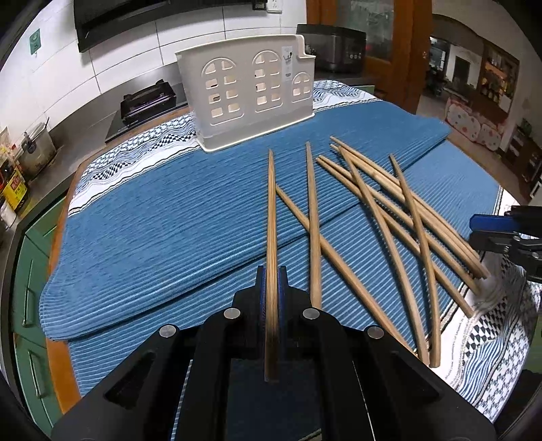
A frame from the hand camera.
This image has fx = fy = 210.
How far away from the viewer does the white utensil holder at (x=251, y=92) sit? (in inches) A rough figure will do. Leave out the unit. 9
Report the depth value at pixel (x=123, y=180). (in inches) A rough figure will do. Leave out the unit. 9
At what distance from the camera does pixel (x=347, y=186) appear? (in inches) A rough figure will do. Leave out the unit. 8
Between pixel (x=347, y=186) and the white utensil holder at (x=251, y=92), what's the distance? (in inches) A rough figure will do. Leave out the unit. 6
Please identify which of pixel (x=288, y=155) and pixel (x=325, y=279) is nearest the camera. pixel (x=325, y=279)
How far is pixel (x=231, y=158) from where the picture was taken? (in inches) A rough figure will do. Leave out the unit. 10
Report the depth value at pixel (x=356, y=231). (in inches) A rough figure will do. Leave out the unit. 7
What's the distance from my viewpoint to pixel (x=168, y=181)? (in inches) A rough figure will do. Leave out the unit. 9
